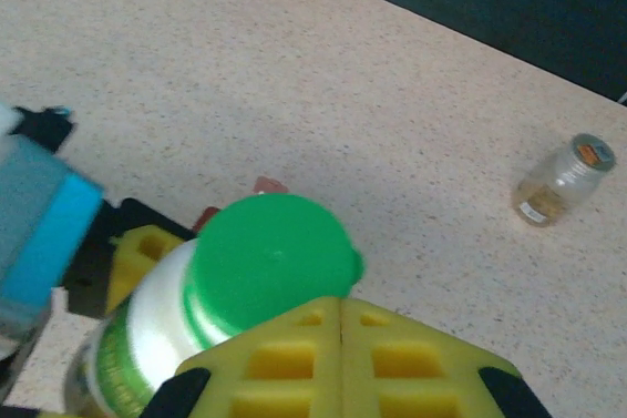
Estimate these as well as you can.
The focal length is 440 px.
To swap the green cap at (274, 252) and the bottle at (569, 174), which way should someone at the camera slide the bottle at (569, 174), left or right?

left

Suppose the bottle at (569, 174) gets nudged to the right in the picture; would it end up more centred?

no

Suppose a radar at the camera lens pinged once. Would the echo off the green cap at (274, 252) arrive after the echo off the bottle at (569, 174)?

no

